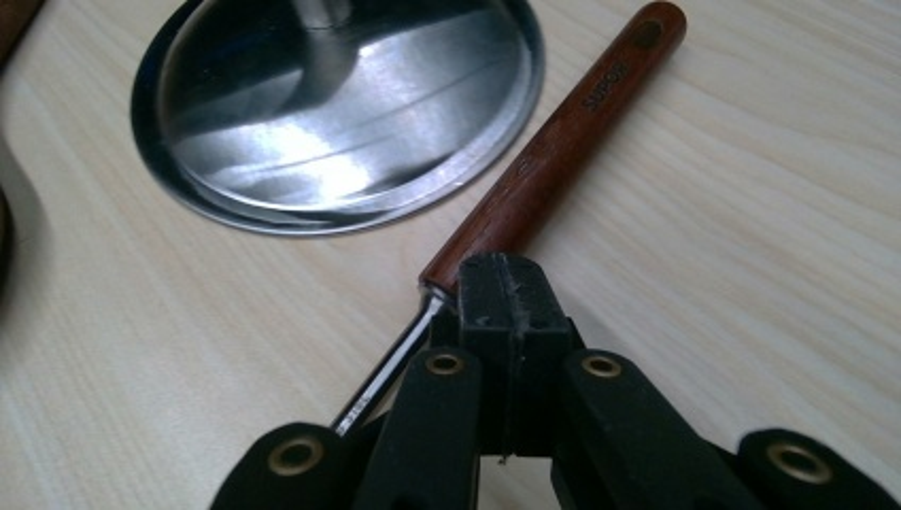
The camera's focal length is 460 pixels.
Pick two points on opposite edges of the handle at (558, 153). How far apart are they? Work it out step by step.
True size: about 1.7 cm
Edges: (535, 134), (579, 171)
Size in the image = sqrt((579 - 535)^2 + (171 - 134)^2) = 57 px
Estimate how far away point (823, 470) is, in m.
0.051
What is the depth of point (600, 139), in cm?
13.8
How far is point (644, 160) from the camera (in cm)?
14.3
